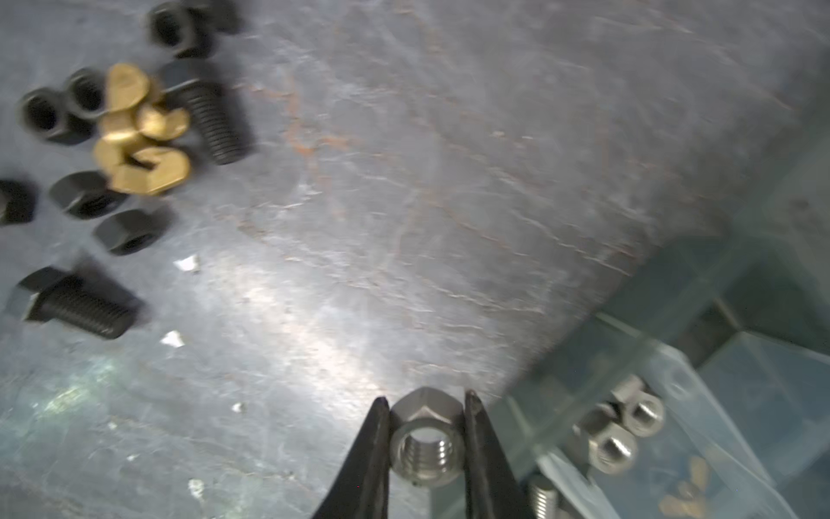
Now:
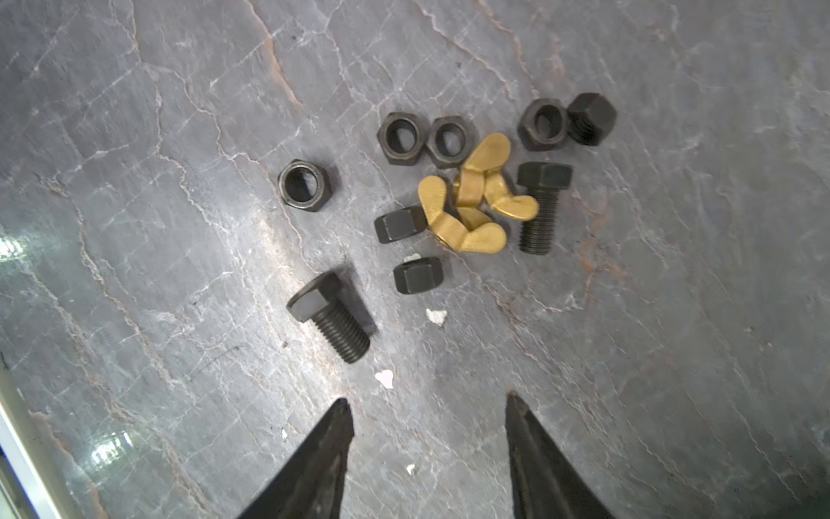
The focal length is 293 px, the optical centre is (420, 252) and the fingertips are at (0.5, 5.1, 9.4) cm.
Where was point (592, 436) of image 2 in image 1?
[389, 305]
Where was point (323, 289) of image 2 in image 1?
[27, 284]
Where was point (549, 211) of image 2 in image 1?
[198, 114]
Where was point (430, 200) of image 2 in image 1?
[108, 160]
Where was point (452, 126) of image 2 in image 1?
[87, 80]
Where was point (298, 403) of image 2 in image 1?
[109, 394]
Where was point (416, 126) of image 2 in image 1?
[49, 97]
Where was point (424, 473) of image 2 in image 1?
[251, 406]
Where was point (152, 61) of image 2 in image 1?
out of view
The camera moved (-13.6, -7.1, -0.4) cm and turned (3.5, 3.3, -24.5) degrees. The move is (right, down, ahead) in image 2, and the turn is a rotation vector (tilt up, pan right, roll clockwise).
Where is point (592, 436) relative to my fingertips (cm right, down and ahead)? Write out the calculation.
Same point in image 1: (389, 305)
Lens distortion: small
Corrected for the turn = (389, 305) rotated by (-3.5, -3.3, 24.5) degrees = (348, 302)
Disparity in x = 348 − 592 = -244 px
Pixels from centre = 348 − 420 = -72 px
Depth = (focal length × move right − pixels from centre × move ahead) ÷ disparity = (293 × (-13.6) − (-72) × (-0.4)) ÷ (-244) = (-3984.8 − 28.8) ÷ (-244) = -4013.6 ÷ (-244) = 16.4 cm
Right of the camera ≈ 9.6 cm
Down from the camera ≈ 9.6 cm
Offset = (right, down, depth) − fingertips = (9.6, 9.6, 16.4) − (0.5, 5.1, 9.4) = (9.1, 4.5, 7.0) cm
Between the fingers? no
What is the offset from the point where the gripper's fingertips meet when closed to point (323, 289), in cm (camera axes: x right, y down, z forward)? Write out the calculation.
Same point in image 1: (27, 284)
Lens distortion: small
Corrected for the turn = (27, 284) rotated by (-3.5, -3.3, 24.5) degrees = (1, 122)
Disparity in x = 1 − 323 = -322 px
Pixels from centre = 1 − 420 = -419 px
Depth = (focal length × move right − pixels from centre × move ahead) ÷ disparity = (293 × (-13.6) − (-419) × (-0.4)) ÷ (-322) = (-3984.8 − 167.6) ÷ (-322) = -4152.4 ÷ (-322) = 12.9 cm
Right of the camera = (x − centre x) × depth ÷ focal length = (323 − 420) × 12.9 ÷ 293 = -4.3 cm
Down from the camera = (y − centre y) × depth ÷ focal length = (289 − 252) × 12.9 ÷ 293 = 1.6 cm
Offset = (right, down, depth) − fingertips = (-4.3, 1.6, 12.9) − (0.5, 5.1, 9.4) = (-4.8, -3.5, 3.5) cm
Between the fingers? no
